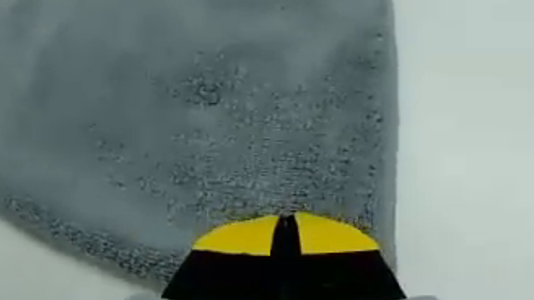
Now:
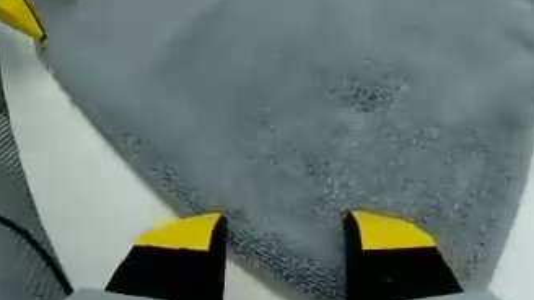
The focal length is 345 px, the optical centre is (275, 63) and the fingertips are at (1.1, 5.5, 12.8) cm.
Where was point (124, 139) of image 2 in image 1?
[6, 202]
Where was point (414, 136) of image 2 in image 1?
[267, 112]
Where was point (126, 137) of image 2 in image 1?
[8, 200]
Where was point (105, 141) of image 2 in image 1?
out of view
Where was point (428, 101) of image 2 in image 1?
[273, 74]
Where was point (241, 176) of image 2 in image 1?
[115, 204]
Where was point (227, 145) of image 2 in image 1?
[93, 178]
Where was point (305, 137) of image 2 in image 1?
[163, 148]
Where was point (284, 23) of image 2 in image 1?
[118, 39]
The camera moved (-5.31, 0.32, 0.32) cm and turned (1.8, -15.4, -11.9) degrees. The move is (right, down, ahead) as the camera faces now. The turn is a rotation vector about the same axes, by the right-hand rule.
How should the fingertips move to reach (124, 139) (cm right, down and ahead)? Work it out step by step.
Match in image 1: (6, 202)
Lens distortion: too large to triangulate
Depth by eye ≈ 16.4 cm
Right of the camera ≈ -7.8 cm
Down from the camera ≈ 4.0 cm
Offset = (right, down, depth) - fingertips = (-7.8, 4.0, 16.4) - (1.1, 5.5, 12.8) = (-8.9, -1.5, 3.6) cm
Would closing now pinch that exact spot? no
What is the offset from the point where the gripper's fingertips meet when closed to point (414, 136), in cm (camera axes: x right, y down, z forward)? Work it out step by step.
Match in image 1: (267, 112)
Lens distortion: too large to triangulate
Depth by eye ≈ 14.2 cm
Right of the camera ≈ 6.2 cm
Down from the camera ≈ 3.2 cm
Offset = (right, down, depth) - fingertips = (6.2, 3.2, 14.2) - (1.1, 5.5, 12.8) = (5.1, -2.3, 1.4) cm
Would closing now pinch that exact spot? no
